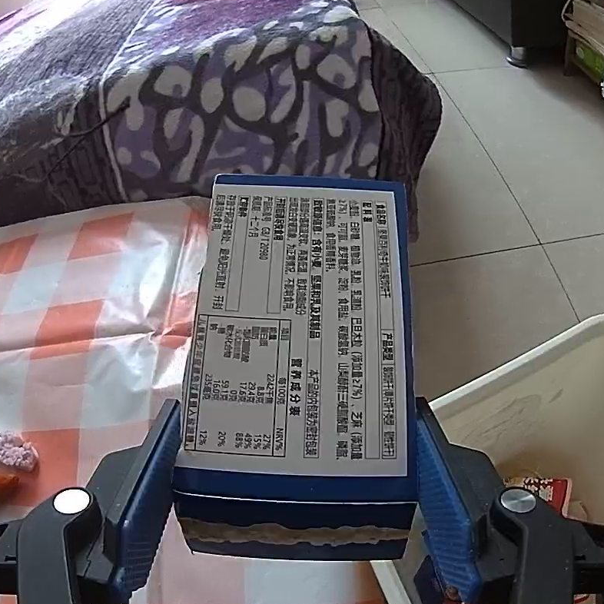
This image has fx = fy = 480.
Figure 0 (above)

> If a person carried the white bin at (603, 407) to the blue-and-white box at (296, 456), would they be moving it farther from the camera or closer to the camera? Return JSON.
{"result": "closer"}
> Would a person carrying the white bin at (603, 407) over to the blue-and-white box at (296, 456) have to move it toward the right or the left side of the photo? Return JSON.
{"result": "left"}
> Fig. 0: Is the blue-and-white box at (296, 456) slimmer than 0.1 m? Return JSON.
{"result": true}
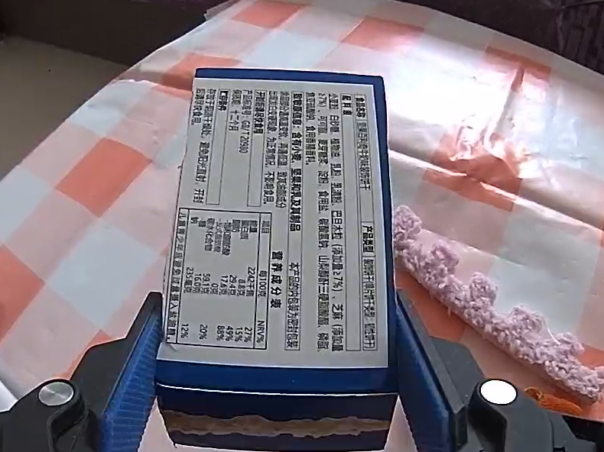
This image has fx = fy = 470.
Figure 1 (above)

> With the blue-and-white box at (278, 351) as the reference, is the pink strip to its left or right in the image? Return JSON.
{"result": "right"}
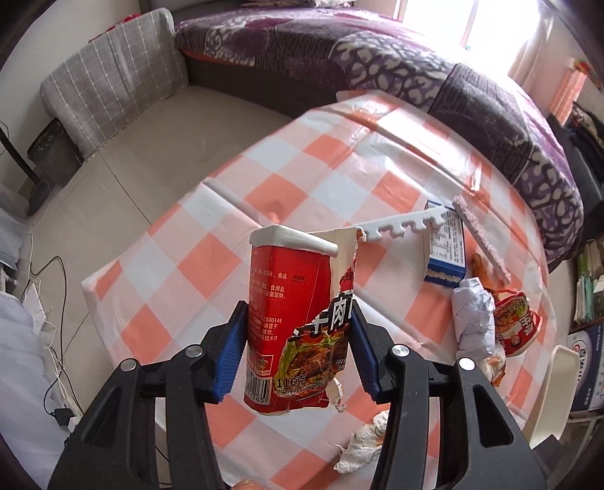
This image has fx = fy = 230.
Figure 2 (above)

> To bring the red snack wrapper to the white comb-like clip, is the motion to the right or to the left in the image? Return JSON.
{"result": "right"}
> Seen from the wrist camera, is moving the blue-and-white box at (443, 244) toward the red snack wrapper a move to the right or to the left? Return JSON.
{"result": "left"}
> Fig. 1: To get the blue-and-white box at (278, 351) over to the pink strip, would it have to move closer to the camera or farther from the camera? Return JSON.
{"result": "farther"}
